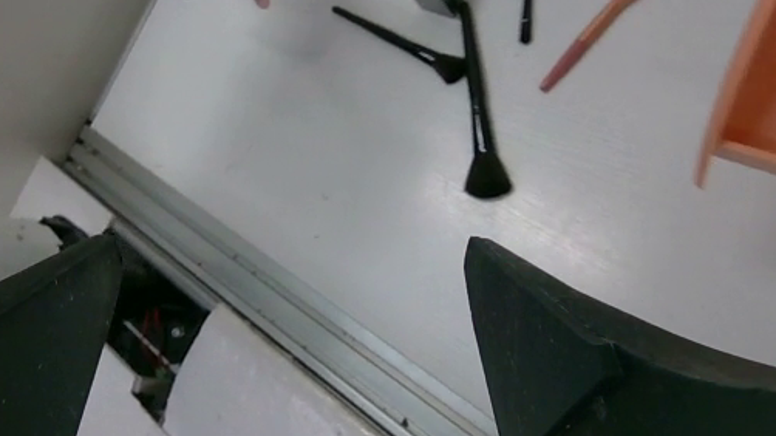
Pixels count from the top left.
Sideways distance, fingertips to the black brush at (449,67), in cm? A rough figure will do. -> 13 to the right
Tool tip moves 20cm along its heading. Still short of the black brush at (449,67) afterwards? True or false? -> true
